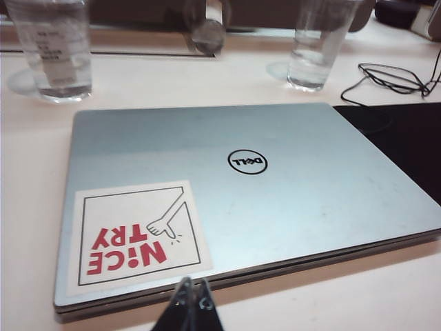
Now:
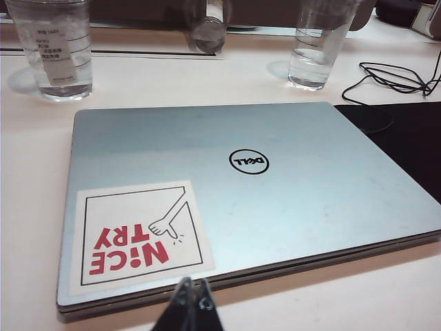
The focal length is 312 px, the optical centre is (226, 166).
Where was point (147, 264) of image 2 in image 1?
[145, 264]
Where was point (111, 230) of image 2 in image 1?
[109, 230]
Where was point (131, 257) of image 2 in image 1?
[129, 257]
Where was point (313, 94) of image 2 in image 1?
[312, 95]
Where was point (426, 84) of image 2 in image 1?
[424, 85]
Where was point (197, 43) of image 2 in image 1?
[196, 44]
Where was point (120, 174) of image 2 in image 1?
[118, 174]
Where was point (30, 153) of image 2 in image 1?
[29, 154]
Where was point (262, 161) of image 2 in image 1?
[260, 161]
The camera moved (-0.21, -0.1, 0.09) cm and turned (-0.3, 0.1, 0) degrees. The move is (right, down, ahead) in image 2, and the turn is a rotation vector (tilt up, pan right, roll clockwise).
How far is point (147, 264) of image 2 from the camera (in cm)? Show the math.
Match in image 1: (145, 264)
Lens distortion: small
With the camera's turn undone = (145, 264) rotated by (0.3, -0.1, 0) degrees = (145, 262)
Shift in x = 145 - 147 = -2 px, too small to triangulate
Depth ≈ 21.1 cm
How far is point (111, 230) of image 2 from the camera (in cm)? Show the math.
Match in image 1: (109, 230)
Lens distortion: small
With the camera's turn undone = (109, 230) rotated by (0.3, -0.1, 0) degrees = (109, 228)
Shift in x = 109 - 111 = -2 px, too small to triangulate
Depth ≈ 22.9 cm
